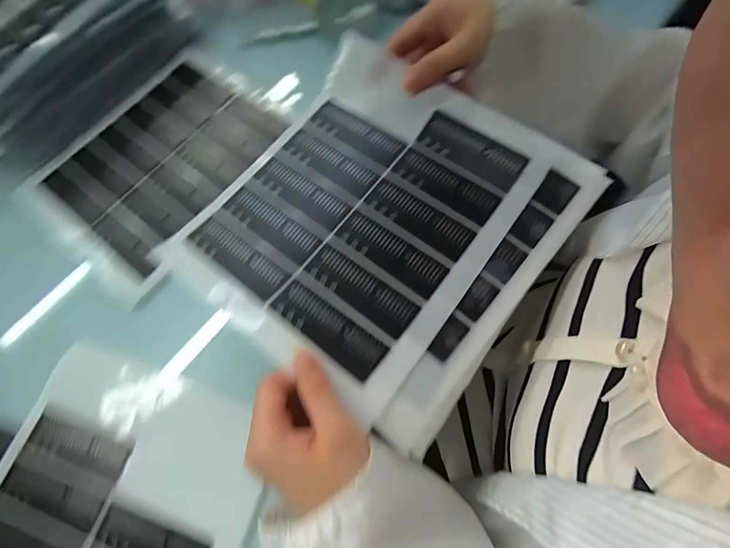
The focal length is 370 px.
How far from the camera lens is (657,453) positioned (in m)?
0.181

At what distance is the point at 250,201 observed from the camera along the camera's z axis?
0.320 meters

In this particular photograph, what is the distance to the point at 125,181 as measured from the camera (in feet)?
1.345

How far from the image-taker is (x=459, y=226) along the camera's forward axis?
0.299m

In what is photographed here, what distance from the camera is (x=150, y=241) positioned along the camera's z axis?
1.243 feet

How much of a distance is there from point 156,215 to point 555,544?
43.2cm

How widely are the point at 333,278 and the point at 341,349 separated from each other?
0.186ft

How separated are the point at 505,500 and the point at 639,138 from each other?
357 mm

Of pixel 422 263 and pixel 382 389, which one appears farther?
pixel 422 263

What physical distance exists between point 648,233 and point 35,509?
50.9cm

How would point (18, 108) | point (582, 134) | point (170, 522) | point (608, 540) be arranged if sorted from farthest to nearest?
1. point (18, 108)
2. point (582, 134)
3. point (170, 522)
4. point (608, 540)

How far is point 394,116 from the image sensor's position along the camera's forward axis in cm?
33.6

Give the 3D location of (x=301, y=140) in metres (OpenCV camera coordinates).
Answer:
(-0.058, -0.123, 0.339)

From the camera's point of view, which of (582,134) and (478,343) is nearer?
(478,343)

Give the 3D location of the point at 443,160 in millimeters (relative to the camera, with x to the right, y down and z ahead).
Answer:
(69, -98, 320)

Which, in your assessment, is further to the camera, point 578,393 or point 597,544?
point 578,393

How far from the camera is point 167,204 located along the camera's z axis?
15.66 inches

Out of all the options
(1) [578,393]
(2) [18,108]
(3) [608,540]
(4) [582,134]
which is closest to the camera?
(3) [608,540]

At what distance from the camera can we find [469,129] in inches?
12.50

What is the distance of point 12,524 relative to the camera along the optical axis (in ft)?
0.970

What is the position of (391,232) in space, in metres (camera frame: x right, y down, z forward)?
(0.021, -0.034, 0.300)

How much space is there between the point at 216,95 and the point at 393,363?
39.4 centimetres

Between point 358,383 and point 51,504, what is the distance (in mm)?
277
